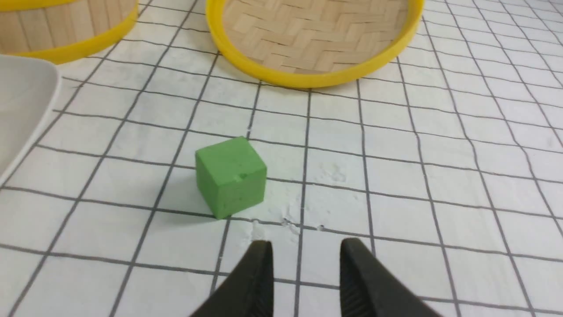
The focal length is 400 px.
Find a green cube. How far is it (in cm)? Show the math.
Position in the image: (229, 163)
Opposite edges: (218, 143), (245, 208)
Apparent size = √((245 - 218)² + (208 - 143)²) = 70 px
Real size ≈ 4.6 cm
Depth = focal length × real size / apparent size = 400 × 4.6 / 70 = 26.3 cm
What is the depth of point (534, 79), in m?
0.453
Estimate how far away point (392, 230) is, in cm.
27.1
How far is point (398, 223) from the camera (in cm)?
27.5
